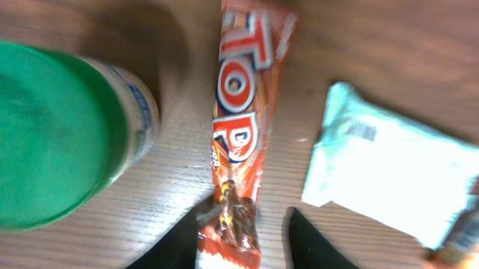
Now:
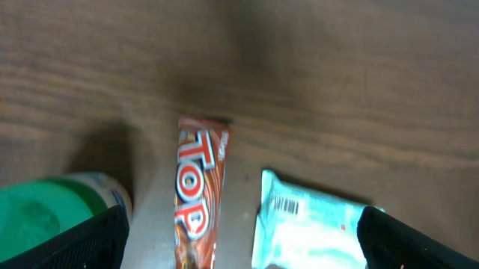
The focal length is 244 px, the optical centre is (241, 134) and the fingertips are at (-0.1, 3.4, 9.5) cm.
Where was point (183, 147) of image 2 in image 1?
[228, 36]
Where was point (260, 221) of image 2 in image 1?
[321, 148]
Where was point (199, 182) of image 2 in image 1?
[248, 88]
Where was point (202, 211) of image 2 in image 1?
[250, 127]
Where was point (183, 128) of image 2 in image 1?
[229, 9]
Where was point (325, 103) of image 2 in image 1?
out of view
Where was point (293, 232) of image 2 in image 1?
[367, 164]
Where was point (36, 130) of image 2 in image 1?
[33, 3]
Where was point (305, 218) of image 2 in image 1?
[386, 149]
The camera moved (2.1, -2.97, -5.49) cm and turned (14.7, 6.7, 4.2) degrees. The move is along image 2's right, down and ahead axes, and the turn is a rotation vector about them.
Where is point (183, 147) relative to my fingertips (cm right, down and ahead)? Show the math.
Match in image 1: (228, 36)
Lens distortion: small
With the camera's turn undone = (228, 36) rotated by (-14.7, -6.7, -4.2) degrees = (196, 105)
Parallax in y = 105 - 147 = -42 px
Pixels from centre = 105 - 134 = -29 px
Depth = (focal length * move down - pixels from centre * move ahead) / parallax = (244 * (-2.97) - (-29) * (-5.49)) / (-42) = (-724.68 - 159.21) / (-42) = -883.89 / (-42) = 21.0 cm
Right of the camera = (x - centre x) * depth / focal length = (183 - 241) * 21.0 / 244 = -5.0 cm
Down from the camera = (y - centre y) * depth / focal length = (147 - 134) * 21.0 / 244 = 1.1 cm
Offset = (right, down, depth) - fingertips = (-5.0, 1.1, 21.0) - (-0.1, 3.4, 9.5) = (-4.9, -2.3, 11.5) cm
Is that point where the fingertips would close? no
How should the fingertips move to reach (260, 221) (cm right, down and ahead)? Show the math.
Match in image 1: (321, 148)
Lens distortion: small
With the camera's turn undone = (321, 148) rotated by (-14.7, -6.7, -4.2) degrees = (296, 207)
Parallax in x = 296 - 260 = 36 px
Pixels from centre = 296 - 241 = 55 px
Depth = (focal length * move right - pixels from centre * move ahead) / parallax = (244 * 2.1 - 55 * (-5.49)) / 36 = (512.4 - (-301.95)) / 36 = 814.35 / 36 = 22.6 cm
Right of the camera = (x - centre x) * depth / focal length = (260 - 241) * 22.6 / 244 = 1.8 cm
Down from the camera = (y - centre y) * depth / focal length = (221 - 134) * 22.6 / 244 = 8.1 cm
Offset = (right, down, depth) - fingertips = (1.8, 8.1, 22.6) - (-0.1, 3.4, 9.5) = (1.9, 4.7, 13.1) cm
Is that point where the fingertips would close? no
